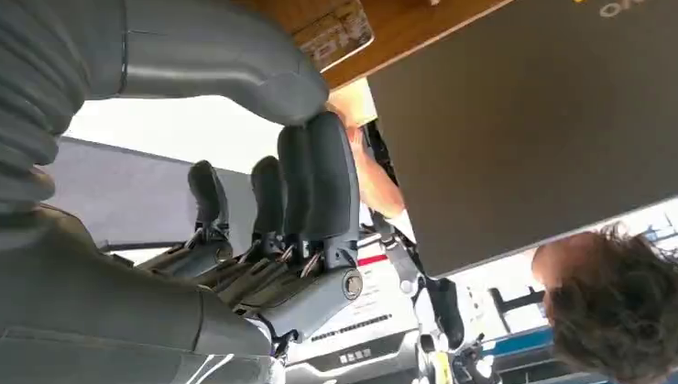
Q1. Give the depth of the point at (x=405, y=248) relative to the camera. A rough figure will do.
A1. approx. 190 centimetres

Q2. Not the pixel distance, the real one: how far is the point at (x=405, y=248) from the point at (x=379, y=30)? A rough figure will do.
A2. approx. 176 centimetres

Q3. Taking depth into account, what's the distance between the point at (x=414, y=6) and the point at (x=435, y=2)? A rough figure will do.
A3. approx. 1 centimetre

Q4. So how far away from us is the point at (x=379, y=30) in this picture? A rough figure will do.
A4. approx. 20 centimetres

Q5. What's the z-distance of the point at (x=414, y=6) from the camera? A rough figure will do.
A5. approx. 20 centimetres

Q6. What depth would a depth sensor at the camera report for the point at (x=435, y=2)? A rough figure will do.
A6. approx. 19 centimetres

